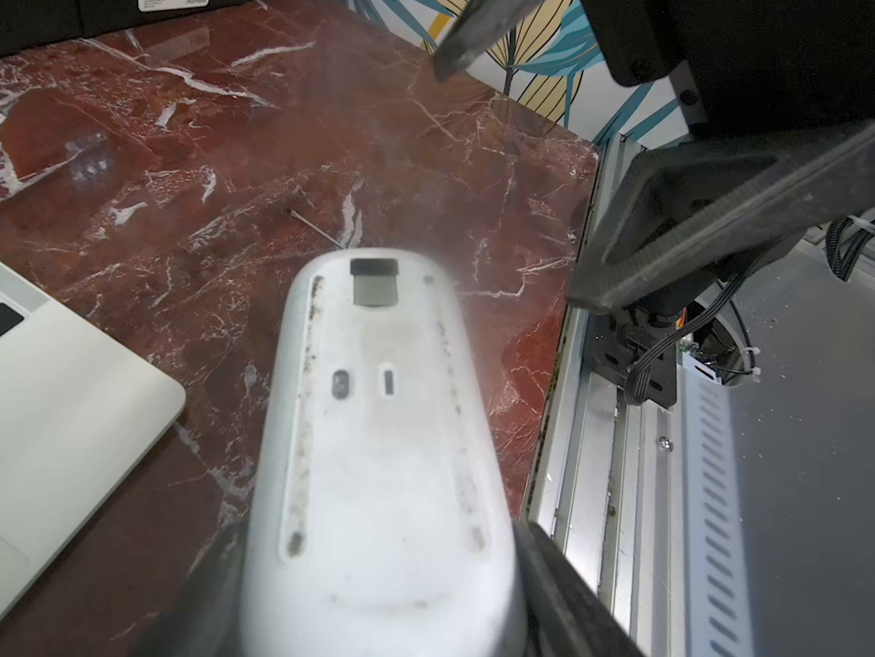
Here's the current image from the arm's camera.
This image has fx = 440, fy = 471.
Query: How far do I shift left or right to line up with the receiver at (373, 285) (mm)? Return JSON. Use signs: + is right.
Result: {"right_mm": -2}
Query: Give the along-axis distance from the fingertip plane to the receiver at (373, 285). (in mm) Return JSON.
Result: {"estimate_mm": 53}
